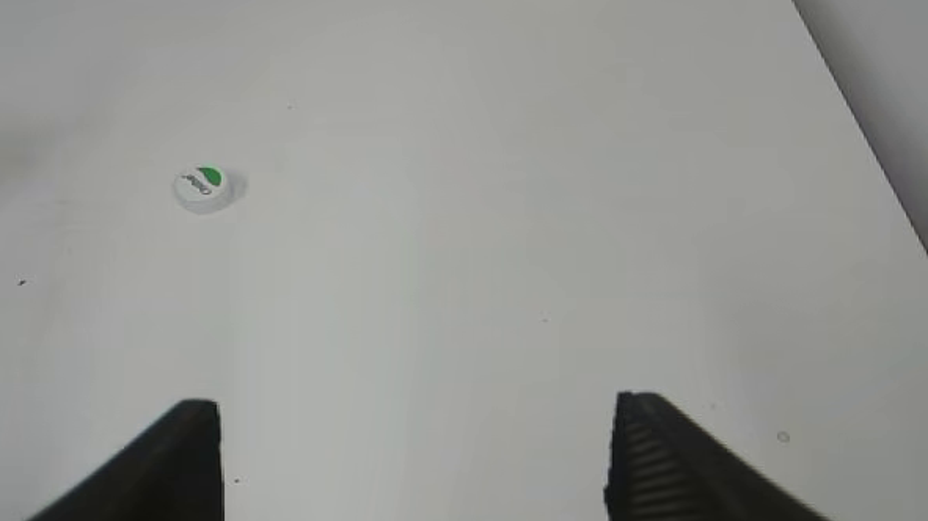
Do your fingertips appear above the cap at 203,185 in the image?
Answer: no
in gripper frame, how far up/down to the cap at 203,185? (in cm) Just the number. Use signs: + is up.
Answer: -5.6
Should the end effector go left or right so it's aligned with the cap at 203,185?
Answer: left
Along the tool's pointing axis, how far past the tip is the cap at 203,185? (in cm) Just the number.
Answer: 34.2
